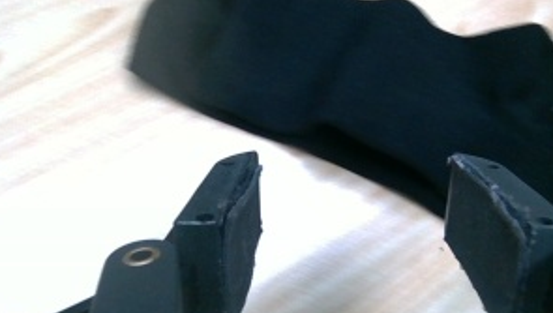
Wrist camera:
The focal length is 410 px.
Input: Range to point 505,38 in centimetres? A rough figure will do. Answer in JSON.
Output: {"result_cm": 17}
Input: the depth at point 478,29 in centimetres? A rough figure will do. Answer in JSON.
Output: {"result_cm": 19}
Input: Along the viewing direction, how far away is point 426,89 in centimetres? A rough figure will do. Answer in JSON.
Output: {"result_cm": 16}
